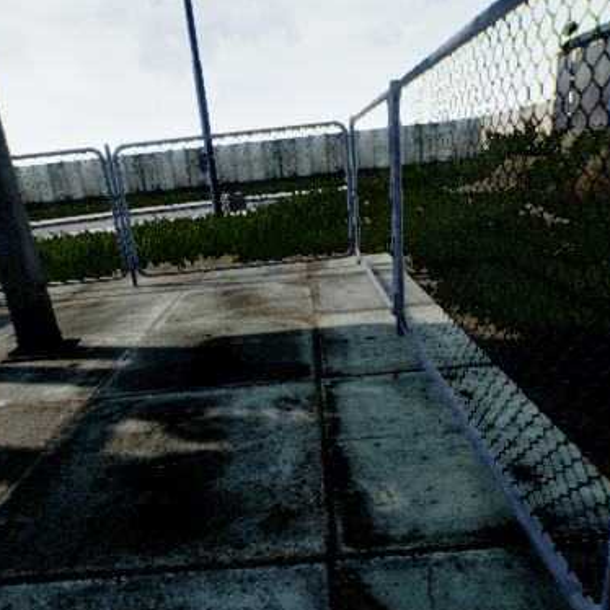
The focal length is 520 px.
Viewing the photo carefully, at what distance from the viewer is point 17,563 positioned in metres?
2.37

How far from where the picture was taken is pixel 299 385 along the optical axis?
4139 mm

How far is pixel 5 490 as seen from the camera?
3012mm

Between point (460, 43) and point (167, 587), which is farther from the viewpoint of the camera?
point (460, 43)

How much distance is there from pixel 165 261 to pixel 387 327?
7.06 m

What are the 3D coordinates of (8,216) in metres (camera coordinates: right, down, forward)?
(-2.88, -0.83, 5.14)

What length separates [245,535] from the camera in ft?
7.98

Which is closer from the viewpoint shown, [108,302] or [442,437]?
[442,437]

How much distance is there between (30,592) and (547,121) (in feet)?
112

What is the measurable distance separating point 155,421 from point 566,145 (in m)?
15.0

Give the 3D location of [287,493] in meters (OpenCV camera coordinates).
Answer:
(-0.09, 1.03, 2.74)

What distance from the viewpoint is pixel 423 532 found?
2352 millimetres

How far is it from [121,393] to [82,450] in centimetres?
93

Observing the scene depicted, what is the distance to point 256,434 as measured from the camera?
3414 mm

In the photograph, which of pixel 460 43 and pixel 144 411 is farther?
pixel 144 411

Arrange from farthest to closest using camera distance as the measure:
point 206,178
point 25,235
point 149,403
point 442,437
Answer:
1. point 206,178
2. point 25,235
3. point 149,403
4. point 442,437

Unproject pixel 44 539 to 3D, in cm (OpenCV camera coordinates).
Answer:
(-133, 121, 253)

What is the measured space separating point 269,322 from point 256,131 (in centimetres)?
356

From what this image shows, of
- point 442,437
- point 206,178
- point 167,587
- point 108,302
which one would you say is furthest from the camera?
point 206,178

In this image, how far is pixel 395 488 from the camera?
2.70 meters

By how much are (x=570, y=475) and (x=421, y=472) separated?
29.9 inches

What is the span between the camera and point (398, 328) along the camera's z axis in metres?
5.08

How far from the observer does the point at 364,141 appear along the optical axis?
1655 inches
